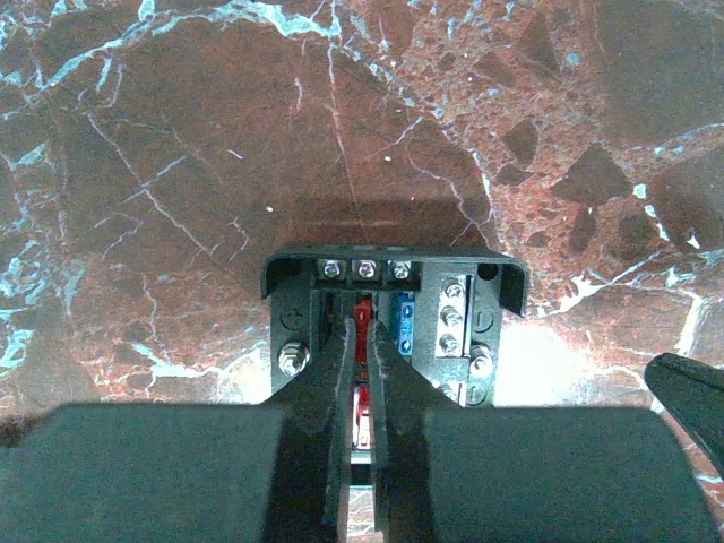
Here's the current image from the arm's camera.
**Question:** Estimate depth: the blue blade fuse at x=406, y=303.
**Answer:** The distance from the camera to the blue blade fuse at x=406, y=303 is 15cm.

